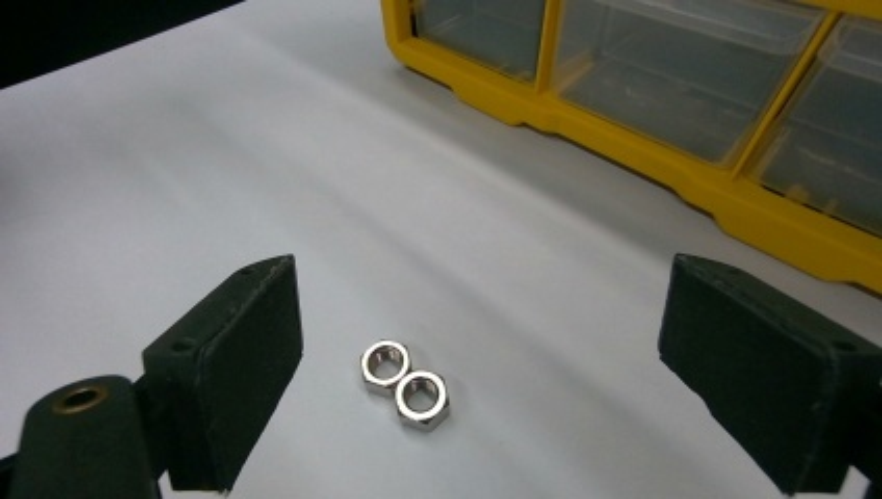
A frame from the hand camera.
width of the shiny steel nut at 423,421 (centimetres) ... 2.1
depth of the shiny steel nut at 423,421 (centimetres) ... 17.5
